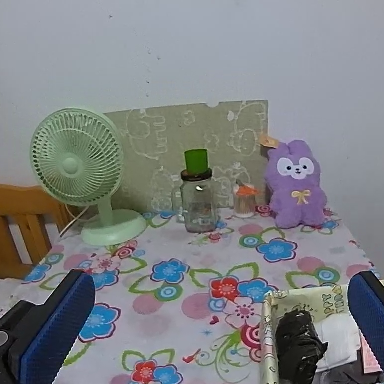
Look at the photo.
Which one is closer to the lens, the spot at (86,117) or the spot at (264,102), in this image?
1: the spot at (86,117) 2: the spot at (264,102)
1
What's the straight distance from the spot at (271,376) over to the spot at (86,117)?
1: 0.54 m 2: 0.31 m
1
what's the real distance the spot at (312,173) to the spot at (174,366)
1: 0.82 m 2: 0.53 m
2
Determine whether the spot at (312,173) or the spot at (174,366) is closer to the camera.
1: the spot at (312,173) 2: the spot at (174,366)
2
